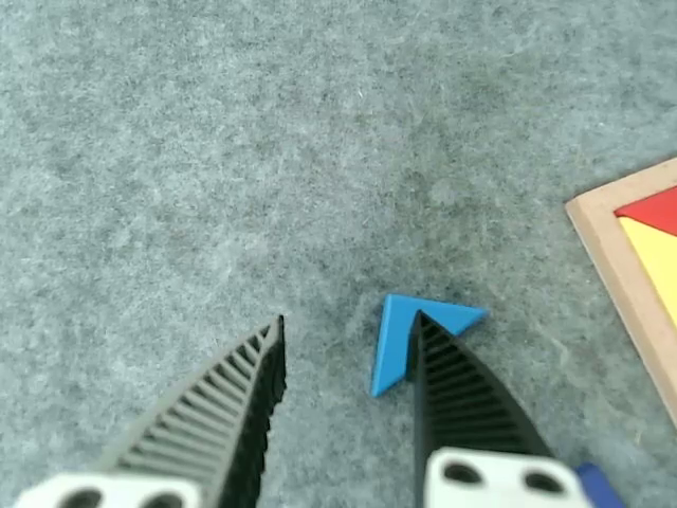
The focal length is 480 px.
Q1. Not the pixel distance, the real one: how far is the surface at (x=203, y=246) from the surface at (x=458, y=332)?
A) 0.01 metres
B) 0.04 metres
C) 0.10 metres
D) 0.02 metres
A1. C

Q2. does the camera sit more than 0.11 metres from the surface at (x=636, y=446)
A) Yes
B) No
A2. A

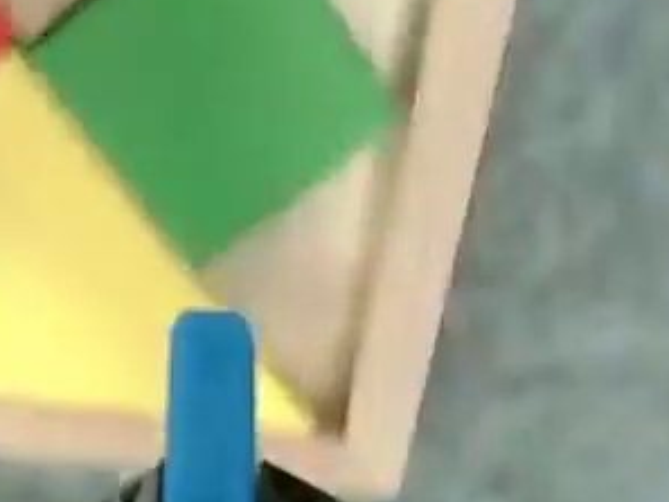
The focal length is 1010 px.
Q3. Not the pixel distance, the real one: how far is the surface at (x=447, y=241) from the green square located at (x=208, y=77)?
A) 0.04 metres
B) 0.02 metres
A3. A

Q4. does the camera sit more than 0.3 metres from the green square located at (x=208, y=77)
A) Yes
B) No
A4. B

